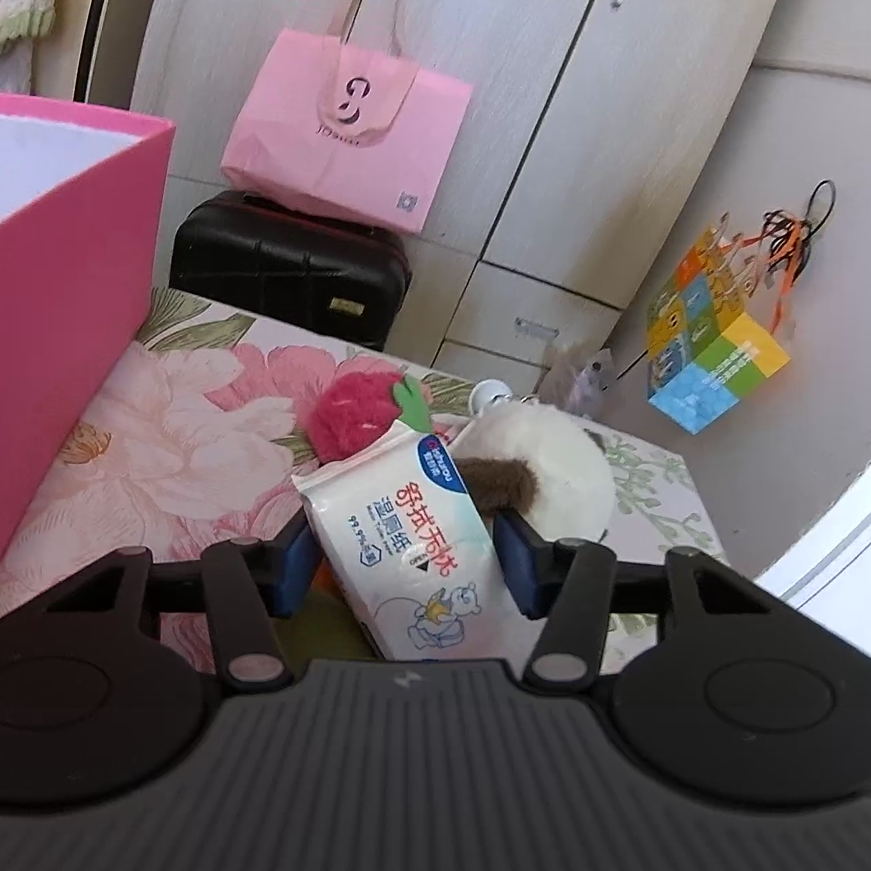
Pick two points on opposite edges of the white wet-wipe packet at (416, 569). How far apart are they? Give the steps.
Real size ≈ 4.0 cm
Edges: (351, 606), (486, 531)
Size in the image = √((486 − 351)² + (606 − 531)²) = 154 px
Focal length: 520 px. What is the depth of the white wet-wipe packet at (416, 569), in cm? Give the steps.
Distance from the camera = focal length × real size ÷ size in the image = 520 × 4.0 ÷ 154 = 13.5 cm
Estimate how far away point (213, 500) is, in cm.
19.1
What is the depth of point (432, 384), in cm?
30.6
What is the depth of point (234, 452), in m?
0.212
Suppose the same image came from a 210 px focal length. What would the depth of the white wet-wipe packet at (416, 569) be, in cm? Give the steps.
Distance from the camera = focal length × real size ÷ size in the image = 210 × 4.0 ÷ 154 = 5.5 cm
